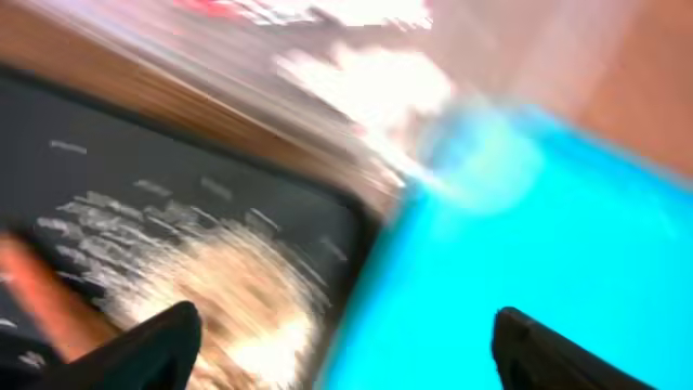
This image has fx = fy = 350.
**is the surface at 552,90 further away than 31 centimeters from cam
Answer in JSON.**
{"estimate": false}

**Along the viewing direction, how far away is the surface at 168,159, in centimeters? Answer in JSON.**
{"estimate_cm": 21.1}

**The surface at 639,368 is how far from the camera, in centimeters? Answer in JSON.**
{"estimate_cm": 25.3}

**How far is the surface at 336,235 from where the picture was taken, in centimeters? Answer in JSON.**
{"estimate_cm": 22.4}

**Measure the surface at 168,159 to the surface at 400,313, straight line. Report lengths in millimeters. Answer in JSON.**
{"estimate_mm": 176}

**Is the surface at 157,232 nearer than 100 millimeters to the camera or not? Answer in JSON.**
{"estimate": false}

